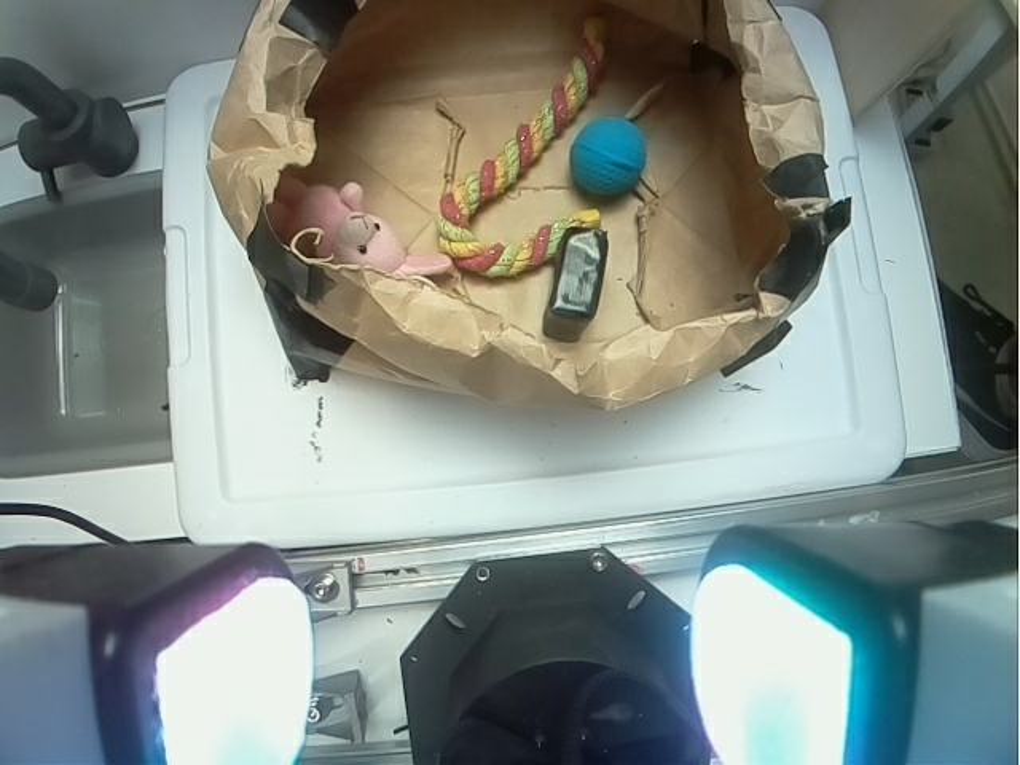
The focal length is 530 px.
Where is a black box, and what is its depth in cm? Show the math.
Position in the image: (576, 282)
Opposite edges: (563, 341), (590, 230)
Size in pixels = sqrt((590 - 563)^2 + (341 - 230)^2) = 114 px
Actual size ≈ 5.9 cm
Distance = focal length * actual size / size in pixels = 530 * 5.9 / 114 = 27.4 cm
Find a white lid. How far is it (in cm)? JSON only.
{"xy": [528, 453], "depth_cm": 28.3}
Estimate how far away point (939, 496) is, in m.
0.291
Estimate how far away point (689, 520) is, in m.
0.284
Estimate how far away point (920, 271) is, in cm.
30.2
